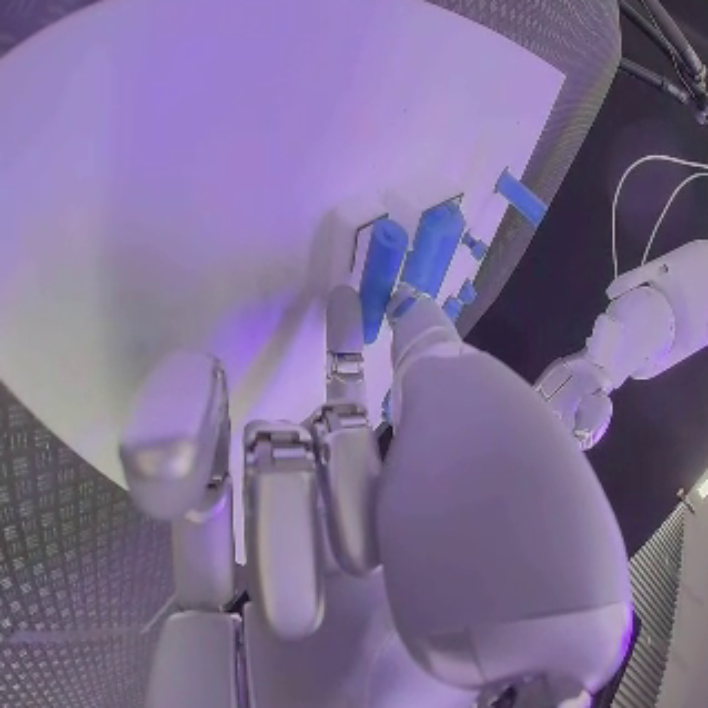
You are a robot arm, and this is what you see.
(1) Does the spot at pixel (282, 114) or the longer blue block @ (433, 251) sit farther from the camera? Use a full sentence.
Solution: Ranking the spot at pixel (282, 114) and the longer blue block @ (433, 251) by depth, the farther comes out as the longer blue block @ (433, 251).
(2) Does the spot at pixel (405, 191) or the spot at pixel (602, 194) sit farther from the camera? Use a full sentence.
Solution: Of the spot at pixel (405, 191) and the spot at pixel (602, 194), the one farther from the camera is the spot at pixel (602, 194).
(3) Kindly provide the distance between the spot at pixel (444, 149) and the longer blue block @ (433, 251). I need it in m. Use a full sentence.
Solution: A string stretched from the spot at pixel (444, 149) to the longer blue block @ (433, 251) would measure 0.048 meters.
(4) Compute the depth of the spot at pixel (591, 256) in camera coordinates. I need it in m. Use a full sentence.
Solution: The camera sees the spot at pixel (591, 256) at a depth of 0.579 meters.
(5) I want to know how far the spot at pixel (405, 191) is from the spot at pixel (453, 172). I need it in m. Use a full sentence.
Solution: The straight-line distance between the spot at pixel (405, 191) and the spot at pixel (453, 172) is 0.050 meters.
(6) depth from camera for the spot at pixel (227, 305)
I need it in m. Use a full sentence.
Solution: Looking through the camera, the spot at pixel (227, 305) is about 0.098 meters away.
(7) How far is the spot at pixel (453, 172) from where the picture was taken? I need it in m. Use a full sentence.
Solution: The photo places the spot at pixel (453, 172) at a depth of 0.156 meters.
(8) Please report the distance between the lens and the spot at pixel (444, 149). I need it in m. Use a full sentence.
Solution: The spot at pixel (444, 149) is at a depth of 0.138 meters.
